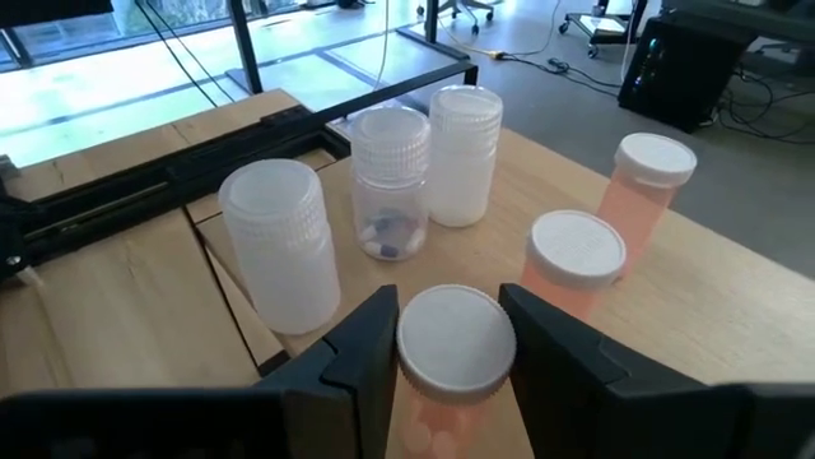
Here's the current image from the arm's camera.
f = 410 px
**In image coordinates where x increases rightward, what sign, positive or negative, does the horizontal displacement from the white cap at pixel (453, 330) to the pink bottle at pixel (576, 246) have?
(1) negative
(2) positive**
2

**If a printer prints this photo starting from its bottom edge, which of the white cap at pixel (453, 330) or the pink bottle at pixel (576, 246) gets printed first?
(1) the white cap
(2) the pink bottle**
1

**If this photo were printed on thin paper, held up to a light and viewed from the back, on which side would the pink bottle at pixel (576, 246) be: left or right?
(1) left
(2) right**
1

